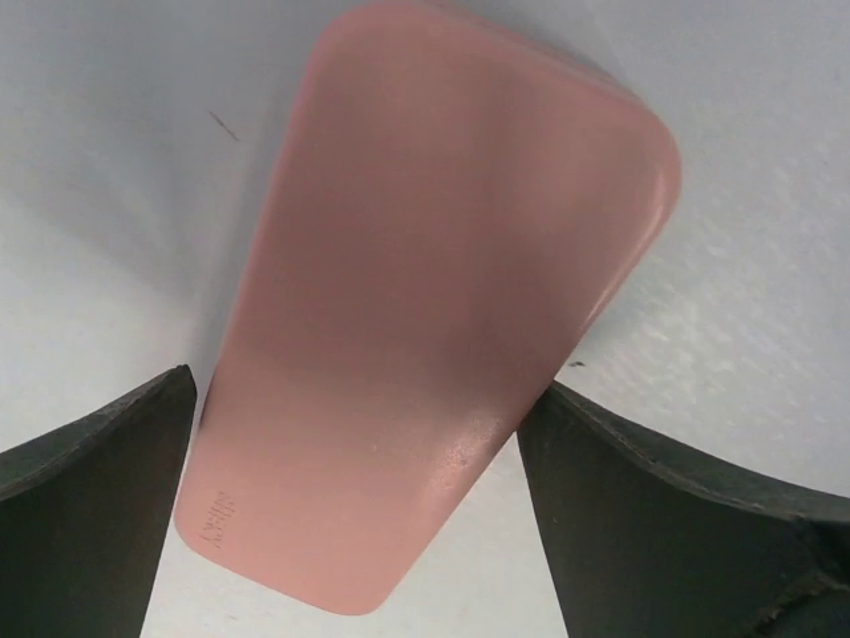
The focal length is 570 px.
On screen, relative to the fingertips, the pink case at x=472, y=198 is higher.
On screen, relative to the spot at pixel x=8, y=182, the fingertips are lower.
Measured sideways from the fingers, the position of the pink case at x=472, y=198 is 23 millimetres to the right.
